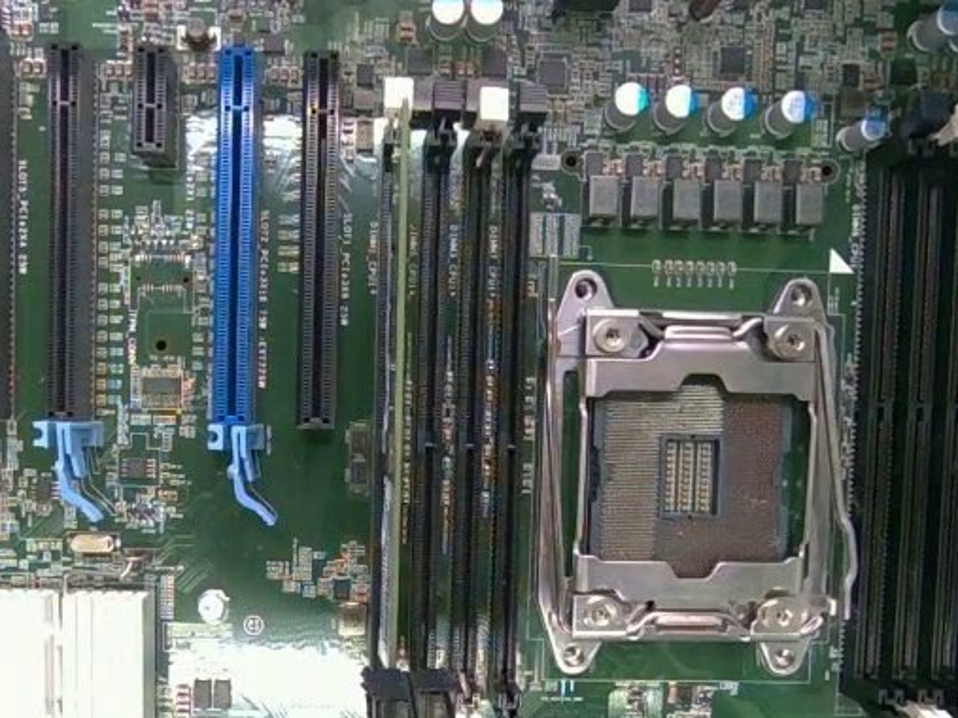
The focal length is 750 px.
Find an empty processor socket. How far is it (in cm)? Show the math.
Position in the image: (696, 495)
Opposite edges: (694, 638), (697, 311)
Span in the image = sqrt((697 - 694)**2 + (638 - 311)**2) = 327 px
Actual span ~ 8.3 cm
Distance from the camera = focal length * actual span / span in the image = 750 * 8.3 / 327 = 19.0 cm
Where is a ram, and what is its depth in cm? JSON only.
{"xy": [397, 378], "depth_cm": 18.4}
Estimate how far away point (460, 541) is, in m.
0.19
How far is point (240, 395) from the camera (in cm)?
18.3
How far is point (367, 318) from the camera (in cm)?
18.9
